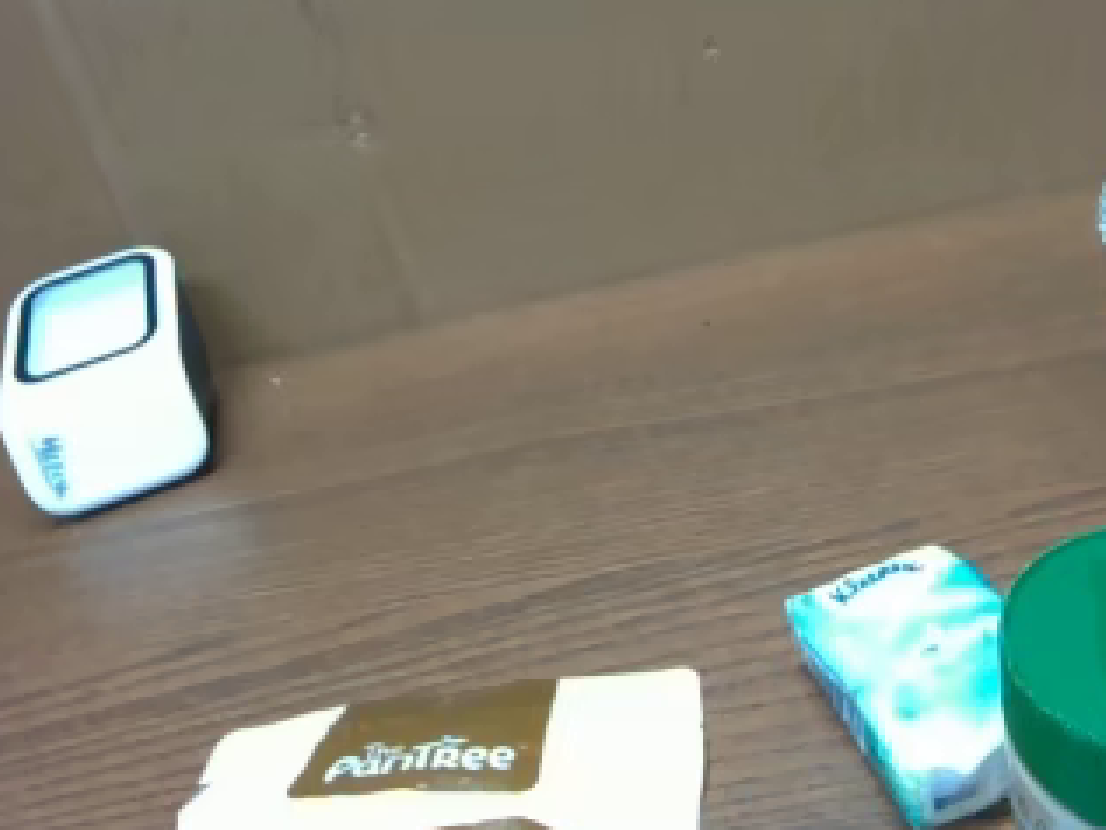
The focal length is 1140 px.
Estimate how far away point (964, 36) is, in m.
0.567
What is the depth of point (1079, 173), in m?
0.593
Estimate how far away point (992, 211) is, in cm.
59.6
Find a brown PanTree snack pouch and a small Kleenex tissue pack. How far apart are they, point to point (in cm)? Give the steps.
Brown PanTree snack pouch: at (463, 824), depth ≈ 28.7 cm
Small Kleenex tissue pack: at (901, 625), depth ≈ 31.1 cm
Offset in the image plane ≈ 12.6 cm
Depth offset = 31.1 - 28.7 = 2.4 cm
Straight-line distance = √(offset in the image plane² + depth offset²) = √(12.6² + 2.4²) = 12.8 cm
